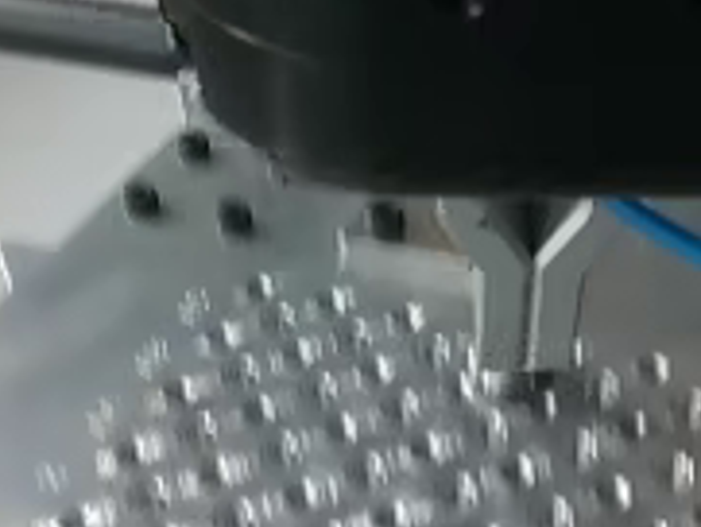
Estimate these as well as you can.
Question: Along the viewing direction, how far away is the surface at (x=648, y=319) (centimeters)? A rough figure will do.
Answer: ~28cm

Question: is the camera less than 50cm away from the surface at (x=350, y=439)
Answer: Yes

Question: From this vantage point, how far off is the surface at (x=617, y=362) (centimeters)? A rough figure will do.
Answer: ~27cm

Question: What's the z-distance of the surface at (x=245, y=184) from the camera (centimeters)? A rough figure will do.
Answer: ~34cm

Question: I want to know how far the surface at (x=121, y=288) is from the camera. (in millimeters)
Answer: ~306mm

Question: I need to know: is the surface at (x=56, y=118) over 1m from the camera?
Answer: Yes

